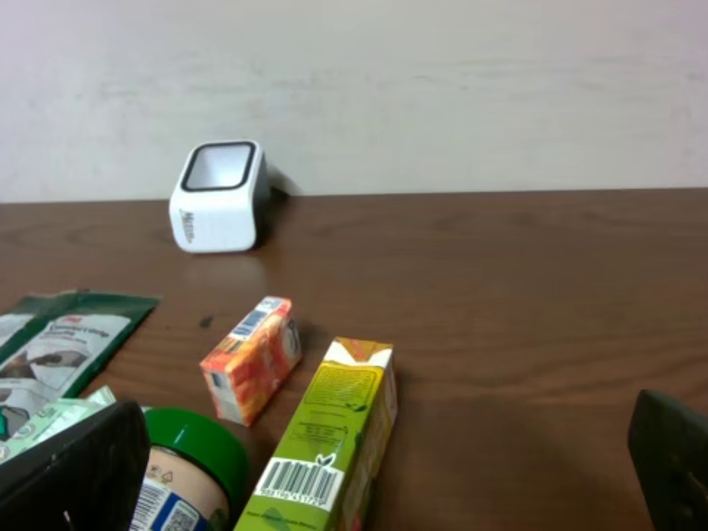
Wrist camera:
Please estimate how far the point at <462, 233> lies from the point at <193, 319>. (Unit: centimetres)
The actual distance between the point at <462, 233> and the point at <193, 319> is close to 28.0 centimeters.

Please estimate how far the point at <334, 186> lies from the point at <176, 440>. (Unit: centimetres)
The actual distance between the point at <334, 186> and the point at <176, 440> is close to 43.8 centimeters.

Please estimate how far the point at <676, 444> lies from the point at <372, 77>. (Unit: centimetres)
The actual distance between the point at <676, 444> and the point at <372, 77> is close to 52.3 centimeters.

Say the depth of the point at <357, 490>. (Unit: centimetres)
The point at <357, 490> appears at a camera distance of 22.6 centimeters.

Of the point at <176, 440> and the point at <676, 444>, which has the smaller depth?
Of the point at <176, 440> and the point at <676, 444>, the lower depth value goes to the point at <676, 444>.

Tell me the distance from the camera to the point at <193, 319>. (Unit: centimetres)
In camera coordinates, the point at <193, 319> has a depth of 42.1 centimeters.

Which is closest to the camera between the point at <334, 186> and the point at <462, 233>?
Comparing the point at <334, 186> and the point at <462, 233>, the smaller distance from the camera belongs to the point at <462, 233>.

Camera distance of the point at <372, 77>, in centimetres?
Seen from the camera, the point at <372, 77> lies at a depth of 53.9 centimeters.

